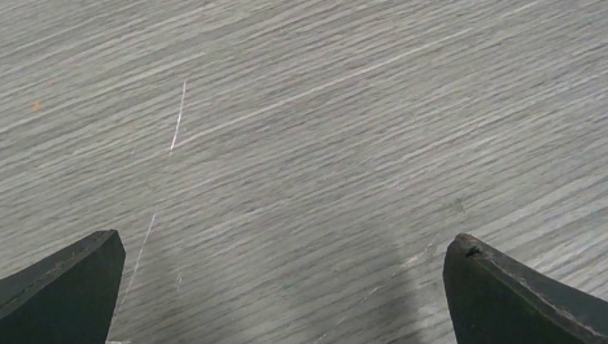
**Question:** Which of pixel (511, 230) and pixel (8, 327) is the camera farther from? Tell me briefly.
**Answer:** Pixel (511, 230) is the more distant one.

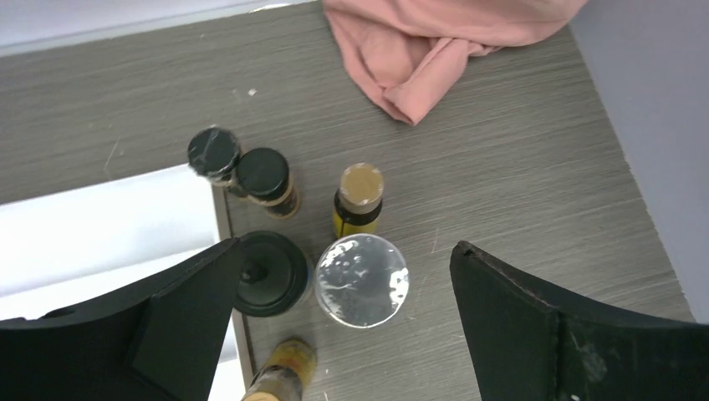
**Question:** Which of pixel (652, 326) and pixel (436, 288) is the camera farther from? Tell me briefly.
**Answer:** Pixel (436, 288) is the more distant one.

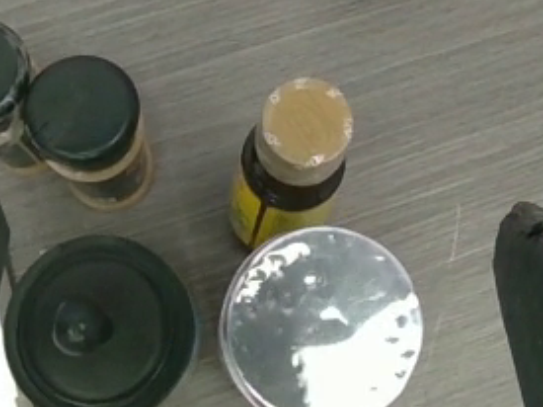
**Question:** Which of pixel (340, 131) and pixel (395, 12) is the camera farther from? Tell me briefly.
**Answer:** Pixel (395, 12) is the more distant one.

